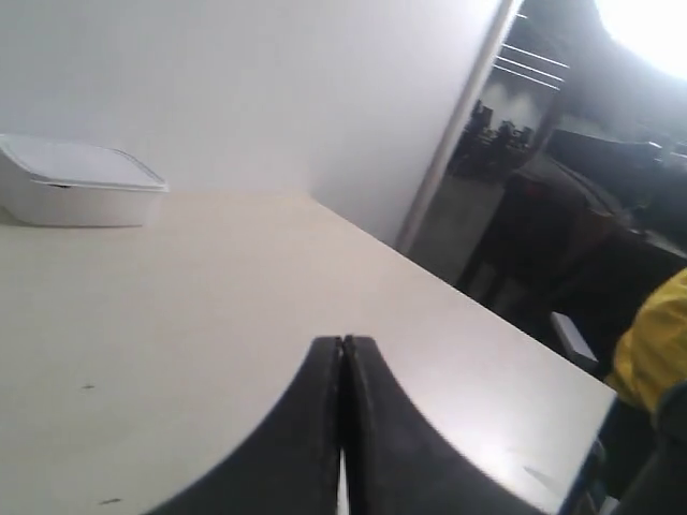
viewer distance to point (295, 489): 62 mm
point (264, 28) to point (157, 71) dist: 204 mm
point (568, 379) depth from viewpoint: 811 mm
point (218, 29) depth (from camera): 823 mm
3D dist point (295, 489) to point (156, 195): 716 mm
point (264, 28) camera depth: 886 mm
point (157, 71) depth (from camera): 784 mm
